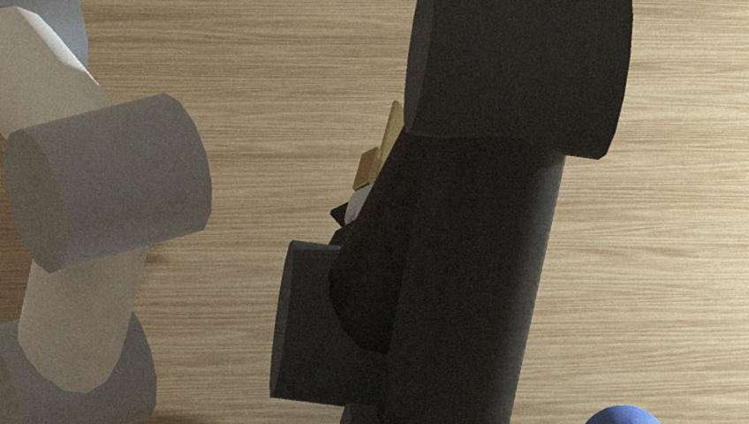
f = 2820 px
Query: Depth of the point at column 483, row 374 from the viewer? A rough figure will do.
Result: 1.7 m
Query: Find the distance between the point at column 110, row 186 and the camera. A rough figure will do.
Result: 1.5 m
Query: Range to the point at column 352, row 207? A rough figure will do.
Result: 2.0 m
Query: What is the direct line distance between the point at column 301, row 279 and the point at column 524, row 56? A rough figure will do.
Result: 0.3 m
